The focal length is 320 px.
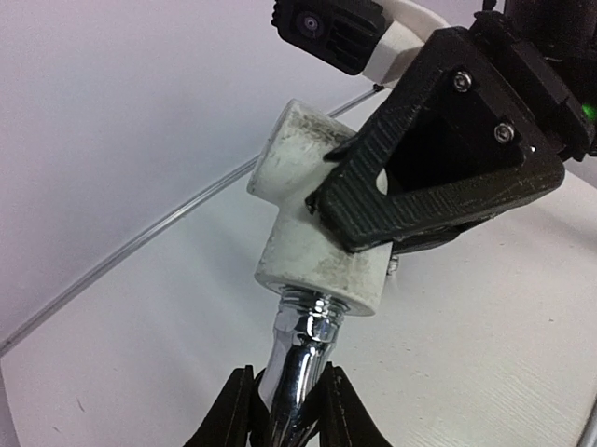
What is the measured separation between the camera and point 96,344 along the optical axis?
397mm

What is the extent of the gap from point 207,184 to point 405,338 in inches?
17.95

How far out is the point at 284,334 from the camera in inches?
3.24

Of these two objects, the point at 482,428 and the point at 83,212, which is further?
the point at 83,212

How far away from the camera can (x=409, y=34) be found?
0.122 meters

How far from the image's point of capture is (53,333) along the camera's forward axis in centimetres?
41.2

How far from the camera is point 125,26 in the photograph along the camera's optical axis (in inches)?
14.39

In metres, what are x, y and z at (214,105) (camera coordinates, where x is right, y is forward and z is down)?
(-0.138, 0.540, -0.204)

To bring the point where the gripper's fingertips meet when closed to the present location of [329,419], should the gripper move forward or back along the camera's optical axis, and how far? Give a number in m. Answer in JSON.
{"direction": "back", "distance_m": 0.029}

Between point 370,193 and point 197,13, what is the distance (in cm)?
50.5

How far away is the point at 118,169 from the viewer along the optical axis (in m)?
0.478

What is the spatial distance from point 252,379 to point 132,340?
1.336 feet

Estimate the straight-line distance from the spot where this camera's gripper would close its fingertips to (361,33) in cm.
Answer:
14.3

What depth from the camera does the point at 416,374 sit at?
0.325 metres

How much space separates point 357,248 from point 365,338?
0.331 m

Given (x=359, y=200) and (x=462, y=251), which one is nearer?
(x=359, y=200)

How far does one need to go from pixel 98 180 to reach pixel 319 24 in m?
0.466

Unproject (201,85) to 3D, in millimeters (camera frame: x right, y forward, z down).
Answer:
(-154, 502, -230)

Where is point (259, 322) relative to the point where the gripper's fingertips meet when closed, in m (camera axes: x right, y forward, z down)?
(-0.041, 0.309, 0.086)

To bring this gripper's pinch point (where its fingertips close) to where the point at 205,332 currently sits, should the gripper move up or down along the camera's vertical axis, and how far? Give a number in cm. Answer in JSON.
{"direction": "down", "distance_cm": 10.3}

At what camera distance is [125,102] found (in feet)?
1.411

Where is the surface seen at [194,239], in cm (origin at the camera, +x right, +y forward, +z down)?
(-16.1, 51.6, 3.7)

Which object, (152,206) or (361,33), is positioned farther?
(152,206)

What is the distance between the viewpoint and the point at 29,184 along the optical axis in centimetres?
37.6

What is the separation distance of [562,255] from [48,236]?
0.862m

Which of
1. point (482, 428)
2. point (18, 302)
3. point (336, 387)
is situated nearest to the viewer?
point (336, 387)

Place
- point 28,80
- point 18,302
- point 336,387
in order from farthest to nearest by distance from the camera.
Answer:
point 18,302, point 28,80, point 336,387
